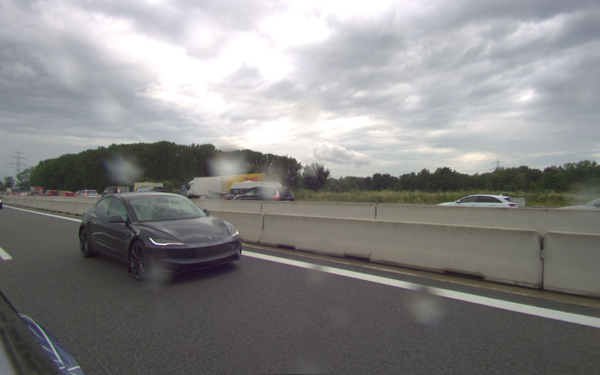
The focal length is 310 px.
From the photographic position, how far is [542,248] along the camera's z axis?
4.53m

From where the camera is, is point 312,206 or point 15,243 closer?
point 15,243

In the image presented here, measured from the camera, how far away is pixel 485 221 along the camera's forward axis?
28.9 ft

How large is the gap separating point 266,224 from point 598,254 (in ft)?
21.1

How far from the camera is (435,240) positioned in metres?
5.51

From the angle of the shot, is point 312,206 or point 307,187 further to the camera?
point 307,187

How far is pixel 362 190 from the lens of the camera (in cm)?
7311

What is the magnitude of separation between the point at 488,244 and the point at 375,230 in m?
1.95

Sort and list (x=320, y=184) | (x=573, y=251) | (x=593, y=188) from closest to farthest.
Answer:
(x=573, y=251)
(x=593, y=188)
(x=320, y=184)

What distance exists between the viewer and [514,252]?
4.77 m

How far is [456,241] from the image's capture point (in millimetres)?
5321

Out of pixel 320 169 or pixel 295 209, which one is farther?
pixel 320 169

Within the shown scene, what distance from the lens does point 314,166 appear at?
71.7 meters

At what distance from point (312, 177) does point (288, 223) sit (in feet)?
205

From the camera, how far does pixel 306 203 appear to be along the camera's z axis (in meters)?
13.2

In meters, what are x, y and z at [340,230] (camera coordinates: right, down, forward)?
(0.98, 0.93, 6.82)

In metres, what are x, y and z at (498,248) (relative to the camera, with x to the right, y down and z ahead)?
(3.22, 0.95, 4.94)

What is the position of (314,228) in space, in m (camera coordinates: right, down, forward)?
(0.44, 0.96, 7.32)

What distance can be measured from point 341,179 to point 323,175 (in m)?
4.09

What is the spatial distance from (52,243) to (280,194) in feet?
34.1

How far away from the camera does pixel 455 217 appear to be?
934cm

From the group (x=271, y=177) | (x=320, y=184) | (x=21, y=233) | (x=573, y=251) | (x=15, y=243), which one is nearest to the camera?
(x=573, y=251)

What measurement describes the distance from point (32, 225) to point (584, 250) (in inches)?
734
